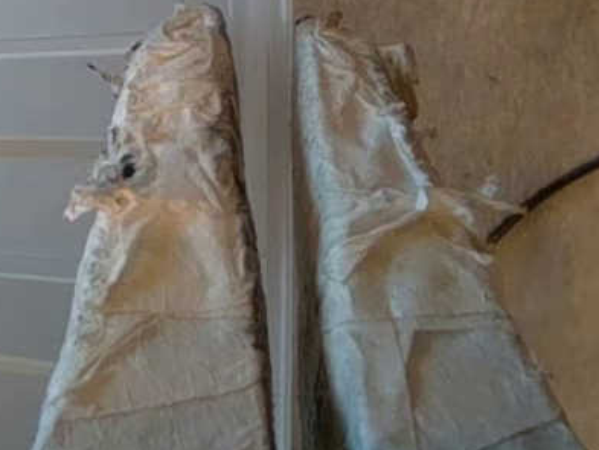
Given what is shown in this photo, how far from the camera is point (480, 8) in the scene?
0.563 m

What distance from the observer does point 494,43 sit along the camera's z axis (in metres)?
0.567

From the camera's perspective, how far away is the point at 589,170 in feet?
1.924

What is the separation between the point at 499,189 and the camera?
583 millimetres

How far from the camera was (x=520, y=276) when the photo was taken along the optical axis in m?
0.594

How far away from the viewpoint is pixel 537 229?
590 millimetres
